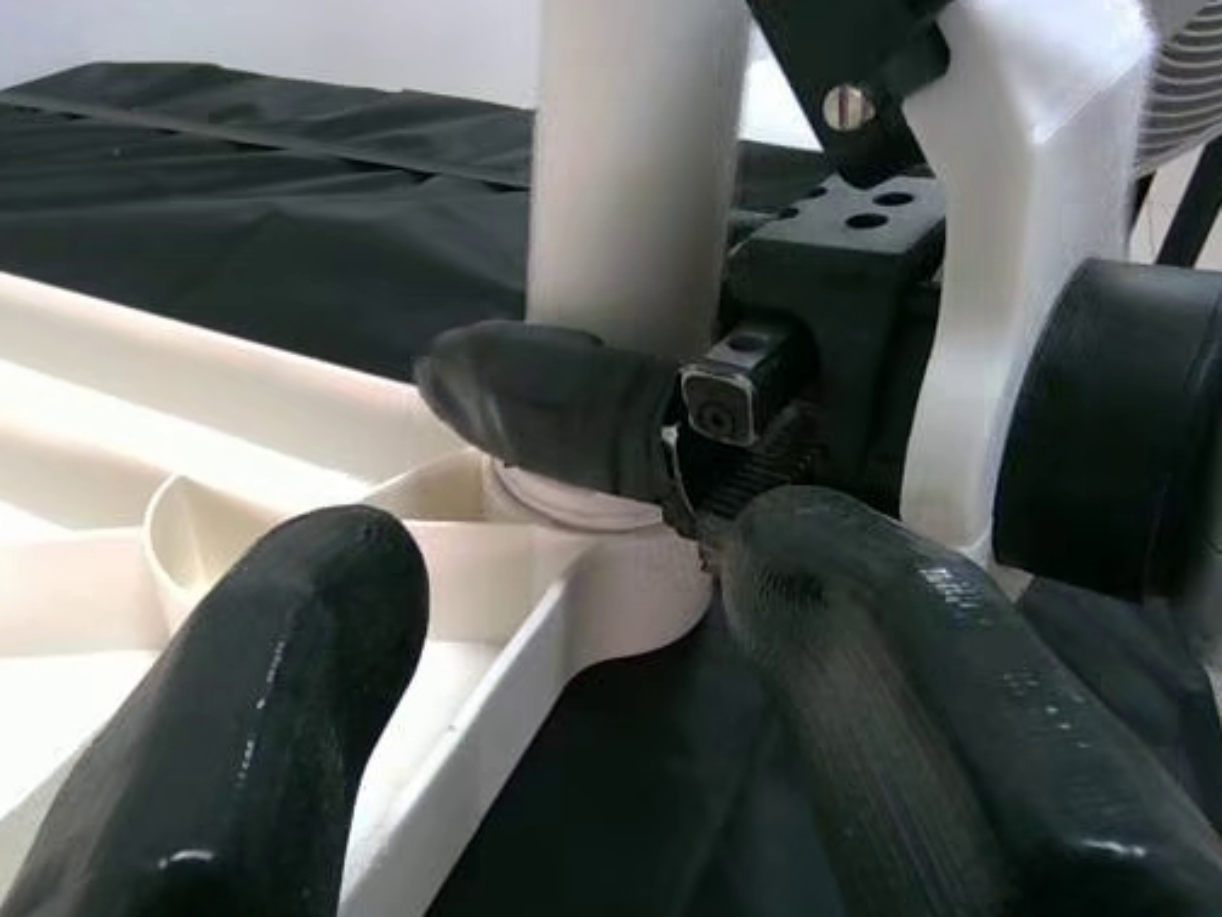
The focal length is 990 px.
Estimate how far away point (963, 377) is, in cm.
12.0
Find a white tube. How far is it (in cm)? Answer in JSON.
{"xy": [643, 8], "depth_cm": 15.5}
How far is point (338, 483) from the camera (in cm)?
23.9
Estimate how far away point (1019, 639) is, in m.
0.066
